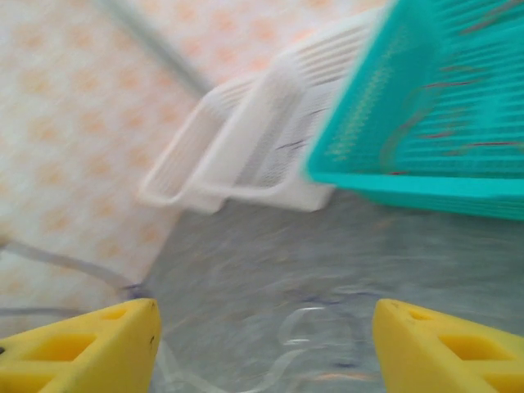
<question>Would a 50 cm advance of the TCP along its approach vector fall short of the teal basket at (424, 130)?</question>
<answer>no</answer>
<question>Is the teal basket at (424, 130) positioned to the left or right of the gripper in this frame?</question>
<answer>right</answer>
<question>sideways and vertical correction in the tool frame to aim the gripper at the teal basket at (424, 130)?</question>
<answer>right by 20.6 cm and down by 3.4 cm</answer>
